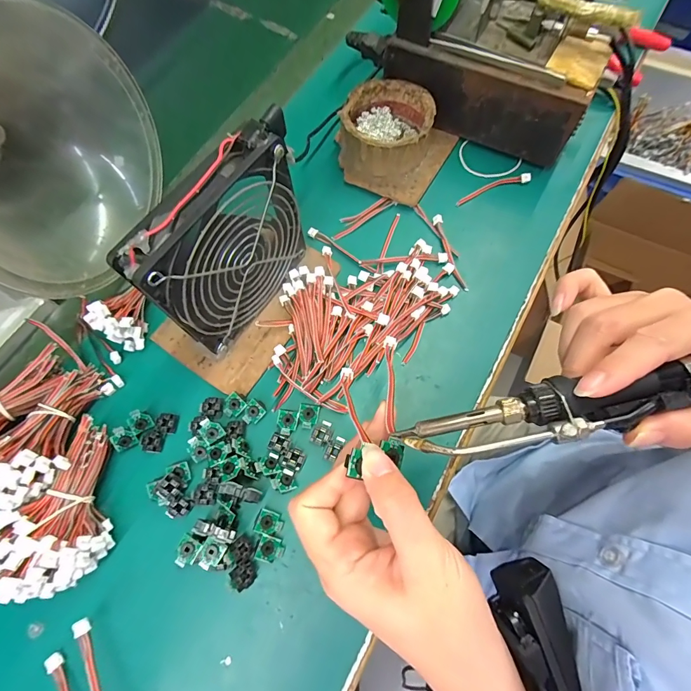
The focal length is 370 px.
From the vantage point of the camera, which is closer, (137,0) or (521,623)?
(521,623)

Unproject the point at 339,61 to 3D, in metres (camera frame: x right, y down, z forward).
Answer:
(-0.007, -0.321, 0.420)

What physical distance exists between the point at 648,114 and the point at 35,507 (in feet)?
4.190

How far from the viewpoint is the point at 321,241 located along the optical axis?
0.335m

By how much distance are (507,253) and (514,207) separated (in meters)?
0.052

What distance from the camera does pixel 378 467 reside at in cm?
17.3

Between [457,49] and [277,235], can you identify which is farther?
[457,49]

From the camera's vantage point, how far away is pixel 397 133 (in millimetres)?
362

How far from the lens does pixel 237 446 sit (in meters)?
0.264

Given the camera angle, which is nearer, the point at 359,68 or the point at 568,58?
the point at 568,58

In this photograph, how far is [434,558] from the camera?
0.519 feet

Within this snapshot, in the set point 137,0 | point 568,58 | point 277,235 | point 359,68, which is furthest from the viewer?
point 137,0

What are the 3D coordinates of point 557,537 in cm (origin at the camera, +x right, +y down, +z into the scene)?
(14.2, 12.9, 24.8)

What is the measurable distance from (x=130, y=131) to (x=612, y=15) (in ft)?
1.248

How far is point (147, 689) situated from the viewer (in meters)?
0.235

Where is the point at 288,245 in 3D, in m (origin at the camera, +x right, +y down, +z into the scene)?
(-0.045, -0.079, 0.292)

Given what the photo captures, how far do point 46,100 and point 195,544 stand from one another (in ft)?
1.077

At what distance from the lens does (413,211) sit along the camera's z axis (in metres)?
0.344

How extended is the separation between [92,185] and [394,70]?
0.937 feet

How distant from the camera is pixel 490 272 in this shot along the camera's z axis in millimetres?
327

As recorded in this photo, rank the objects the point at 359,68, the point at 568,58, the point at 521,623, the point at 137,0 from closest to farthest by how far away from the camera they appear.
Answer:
the point at 521,623, the point at 568,58, the point at 359,68, the point at 137,0

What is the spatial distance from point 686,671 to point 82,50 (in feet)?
1.524

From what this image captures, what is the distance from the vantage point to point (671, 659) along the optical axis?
16.1 cm
